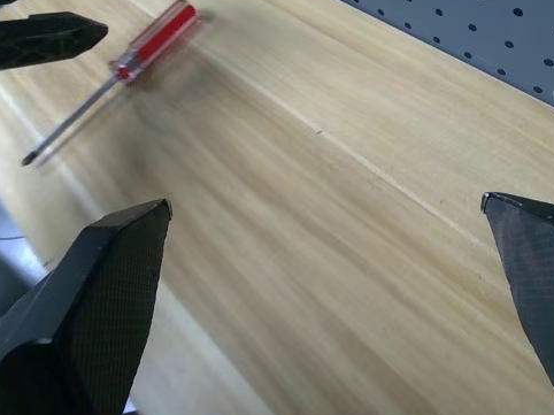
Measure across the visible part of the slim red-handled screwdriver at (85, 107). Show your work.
Actual size ≈ 17.8 cm
Edges: (26, 164), (191, 6)
Size in pixels = √((191 - 26)² + (164 - 6)²) = 228 px
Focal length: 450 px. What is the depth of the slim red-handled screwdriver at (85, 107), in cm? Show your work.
Distance = focal length × actual size / size in pixels = 450 × 17.8 / 228 = 35.1 cm
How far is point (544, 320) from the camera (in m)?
0.081
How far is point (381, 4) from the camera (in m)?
0.317
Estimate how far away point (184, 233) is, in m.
0.285
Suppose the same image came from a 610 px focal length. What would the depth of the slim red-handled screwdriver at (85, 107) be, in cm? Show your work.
Distance = focal length × actual size / size in pixels = 610 × 17.8 / 228 = 47.6 cm
